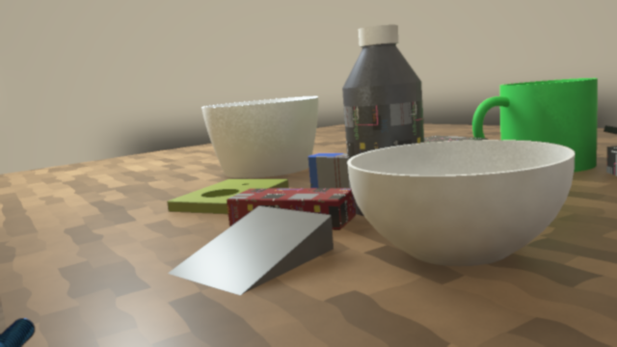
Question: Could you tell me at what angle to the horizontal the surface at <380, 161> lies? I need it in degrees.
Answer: roughly 85 deg

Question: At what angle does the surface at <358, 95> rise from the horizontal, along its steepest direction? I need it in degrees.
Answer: roughly 90 deg

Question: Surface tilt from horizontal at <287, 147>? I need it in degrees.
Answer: roughly 76 deg

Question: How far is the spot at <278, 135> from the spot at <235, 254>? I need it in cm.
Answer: roughly 29.5 cm

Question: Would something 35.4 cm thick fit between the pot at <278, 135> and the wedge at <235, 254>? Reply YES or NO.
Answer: NO

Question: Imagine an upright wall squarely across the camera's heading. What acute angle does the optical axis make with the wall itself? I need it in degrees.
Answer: roughly 80 deg

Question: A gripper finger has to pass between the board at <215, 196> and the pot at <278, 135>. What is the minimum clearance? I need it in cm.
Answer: roughly 4.9 cm

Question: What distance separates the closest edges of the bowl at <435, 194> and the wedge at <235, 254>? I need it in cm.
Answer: roughly 2.0 cm

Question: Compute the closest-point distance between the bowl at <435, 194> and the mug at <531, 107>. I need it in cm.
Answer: roughly 16.3 cm

